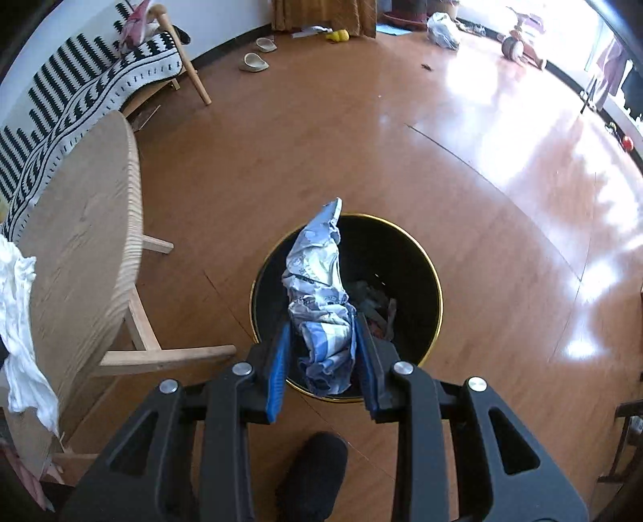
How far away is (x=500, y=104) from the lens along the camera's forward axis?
758mm

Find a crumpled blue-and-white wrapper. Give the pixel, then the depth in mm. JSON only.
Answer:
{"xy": [317, 289], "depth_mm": 121}

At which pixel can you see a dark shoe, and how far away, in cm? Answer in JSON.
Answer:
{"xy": [311, 473], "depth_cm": 32.4}

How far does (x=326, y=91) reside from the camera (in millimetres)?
840

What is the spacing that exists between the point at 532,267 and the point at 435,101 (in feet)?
2.408

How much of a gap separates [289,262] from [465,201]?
25.93 inches

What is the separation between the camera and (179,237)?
67.4 cm

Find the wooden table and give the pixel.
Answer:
(80, 240)

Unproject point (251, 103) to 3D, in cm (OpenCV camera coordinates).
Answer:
(-30.7, -68.9, 87.2)

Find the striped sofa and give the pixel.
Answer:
[80, 80]

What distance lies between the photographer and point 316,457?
368mm

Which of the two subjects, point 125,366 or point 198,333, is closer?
point 125,366

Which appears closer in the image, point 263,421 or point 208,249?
point 263,421

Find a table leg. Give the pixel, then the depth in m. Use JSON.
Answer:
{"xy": [160, 355], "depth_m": 0.314}

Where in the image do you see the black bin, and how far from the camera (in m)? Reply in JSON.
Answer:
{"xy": [418, 257], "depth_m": 0.315}

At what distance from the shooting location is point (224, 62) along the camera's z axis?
45.45 inches

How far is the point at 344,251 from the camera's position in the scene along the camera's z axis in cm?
41.8

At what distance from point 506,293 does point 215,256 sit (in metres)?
0.785

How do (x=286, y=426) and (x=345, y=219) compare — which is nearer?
(x=345, y=219)

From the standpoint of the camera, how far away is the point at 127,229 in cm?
14.5

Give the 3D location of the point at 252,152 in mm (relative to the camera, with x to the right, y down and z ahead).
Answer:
(-239, -376, 752)

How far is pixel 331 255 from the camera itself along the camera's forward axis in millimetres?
133

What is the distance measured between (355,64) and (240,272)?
1125 millimetres
